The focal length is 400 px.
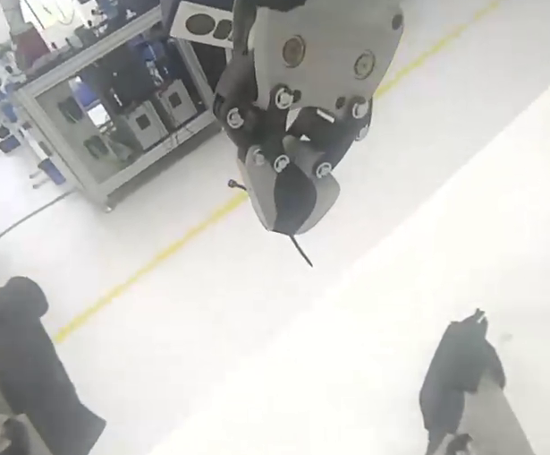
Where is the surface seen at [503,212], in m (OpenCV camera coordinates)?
(0.248, -0.006, 0.467)

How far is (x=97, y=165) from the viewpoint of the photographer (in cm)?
300.1

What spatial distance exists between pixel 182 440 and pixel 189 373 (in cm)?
110.9

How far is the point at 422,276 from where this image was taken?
0.43 meters

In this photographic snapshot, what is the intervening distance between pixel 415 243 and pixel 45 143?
10.259 feet

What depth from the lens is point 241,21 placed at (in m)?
0.20

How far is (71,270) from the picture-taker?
2.48m

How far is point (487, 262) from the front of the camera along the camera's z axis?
0.42 metres

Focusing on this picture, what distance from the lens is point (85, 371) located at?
1.62 metres

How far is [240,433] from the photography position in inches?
13.61

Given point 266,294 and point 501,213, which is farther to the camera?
point 266,294

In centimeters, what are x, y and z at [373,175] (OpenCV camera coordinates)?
(45.8, -20.7, 202.3)

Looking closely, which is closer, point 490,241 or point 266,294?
point 490,241

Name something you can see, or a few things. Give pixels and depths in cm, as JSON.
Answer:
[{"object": "framed cabinet", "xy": [101, 105], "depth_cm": 311.8}]

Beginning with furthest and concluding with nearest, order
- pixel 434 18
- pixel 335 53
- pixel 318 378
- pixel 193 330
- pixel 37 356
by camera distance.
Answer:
1. pixel 434 18
2. pixel 193 330
3. pixel 318 378
4. pixel 335 53
5. pixel 37 356

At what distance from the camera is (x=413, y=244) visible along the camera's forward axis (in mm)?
481

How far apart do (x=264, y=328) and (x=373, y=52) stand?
1324 mm

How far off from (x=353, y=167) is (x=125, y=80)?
192.0 centimetres
